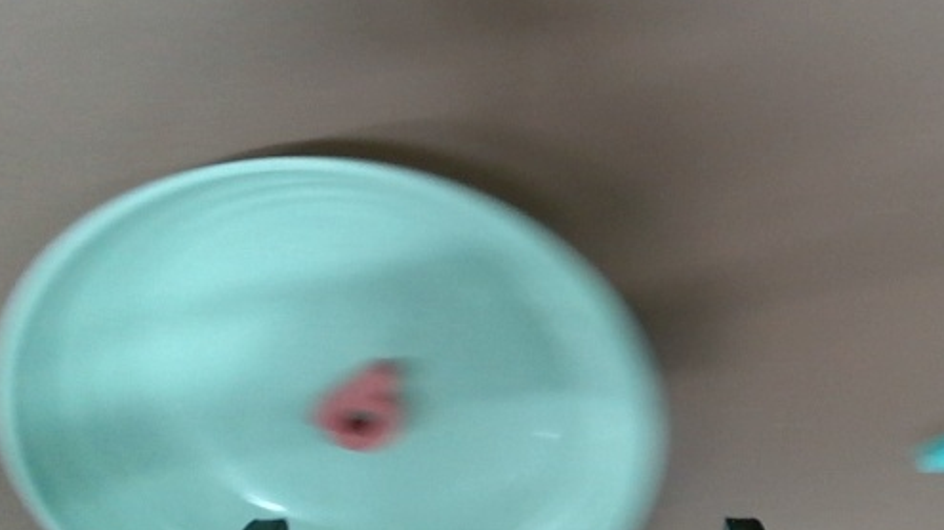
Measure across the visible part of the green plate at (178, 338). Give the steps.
Real size ≈ 22.0 cm
Edge pixels: (12, 296), (648, 513)
Size in the image = sqrt((648 - 12)^2 + (513 - 296)^2) = 672 px
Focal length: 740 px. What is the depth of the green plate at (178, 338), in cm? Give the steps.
Depth = focal length * real size / size in the image = 740 * 22.0 / 672 = 24.2 cm
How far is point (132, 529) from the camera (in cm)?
25.2
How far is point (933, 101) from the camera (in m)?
0.217
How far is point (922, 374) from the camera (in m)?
0.263
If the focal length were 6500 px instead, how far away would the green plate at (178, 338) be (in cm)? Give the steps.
Depth = focal length * real size / size in the image = 6500 * 22.0 / 672 = 212.8 cm
